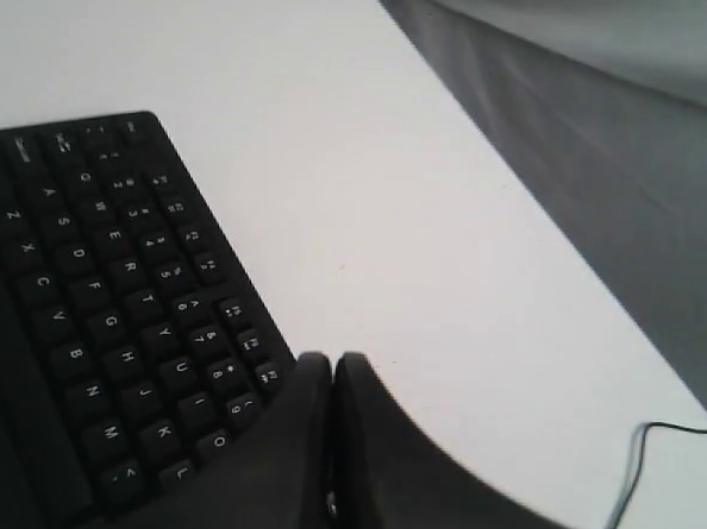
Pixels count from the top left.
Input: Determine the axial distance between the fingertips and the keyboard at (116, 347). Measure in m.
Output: 0.130 m
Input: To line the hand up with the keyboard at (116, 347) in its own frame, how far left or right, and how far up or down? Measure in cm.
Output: left 9.2 cm / down 5.3 cm
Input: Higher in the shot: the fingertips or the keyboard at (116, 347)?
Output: the keyboard at (116, 347)
